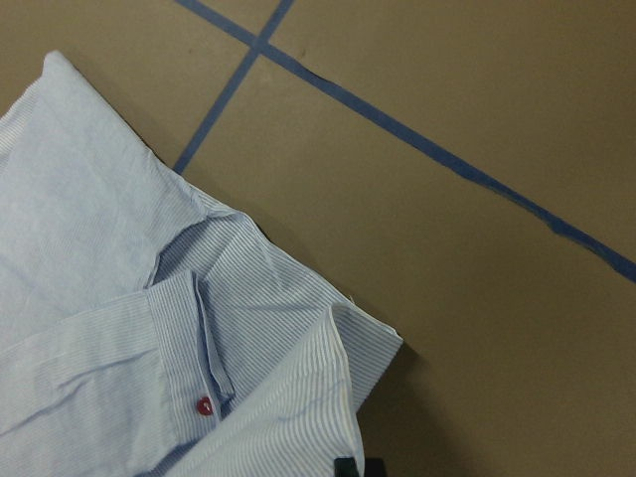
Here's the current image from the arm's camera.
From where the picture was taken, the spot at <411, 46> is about 0.329 metres away.
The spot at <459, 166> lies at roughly 0.310 metres from the camera.
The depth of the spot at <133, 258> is 0.361 metres.
